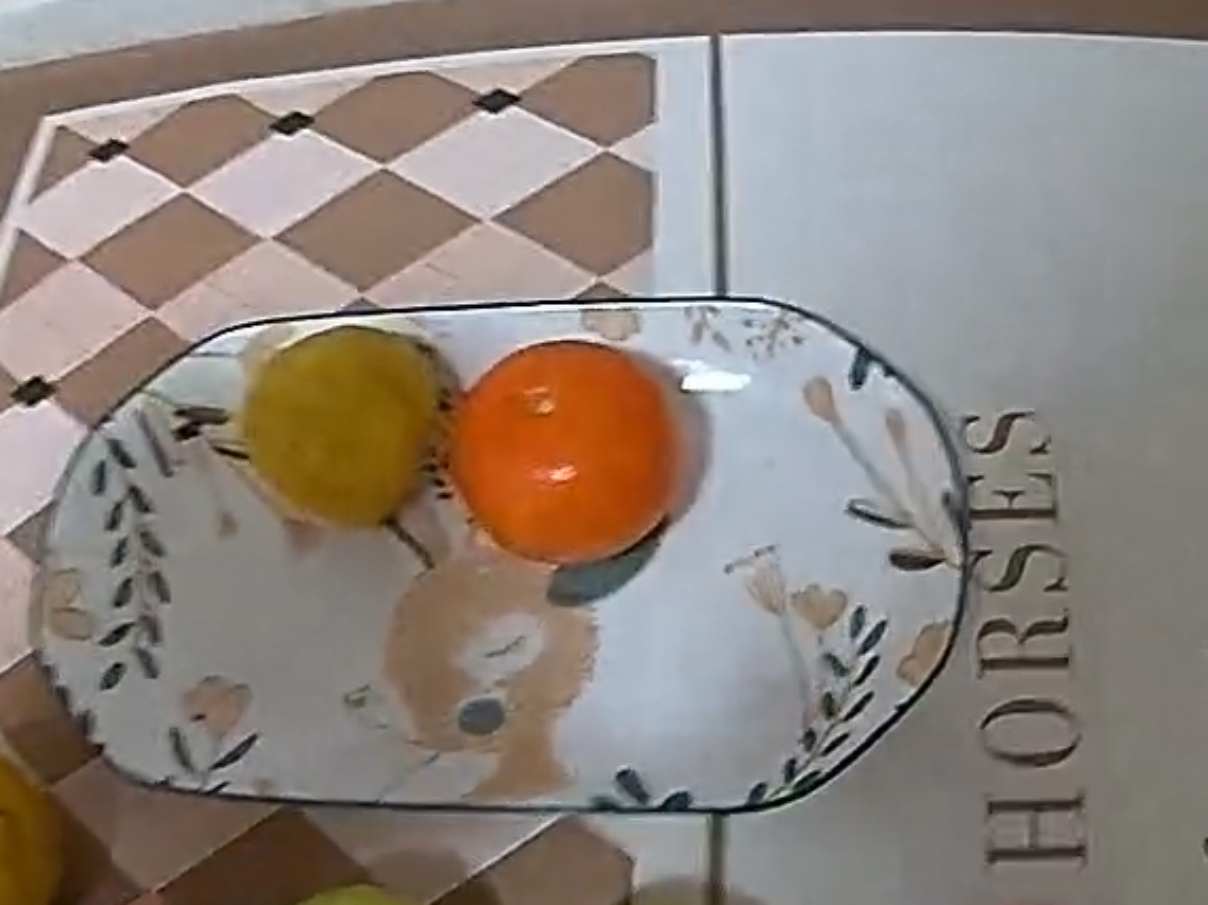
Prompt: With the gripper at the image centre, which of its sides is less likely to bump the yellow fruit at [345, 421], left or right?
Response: right

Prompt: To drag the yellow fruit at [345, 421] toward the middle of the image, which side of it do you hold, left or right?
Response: right

